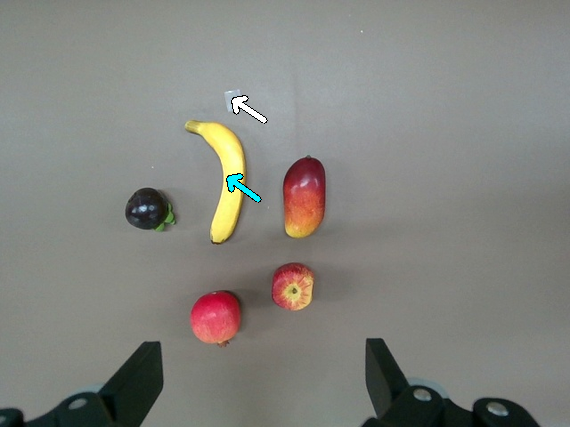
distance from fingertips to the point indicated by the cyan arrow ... 37 centimeters
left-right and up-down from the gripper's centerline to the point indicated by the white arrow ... left by 7 centimeters, up by 21 centimeters
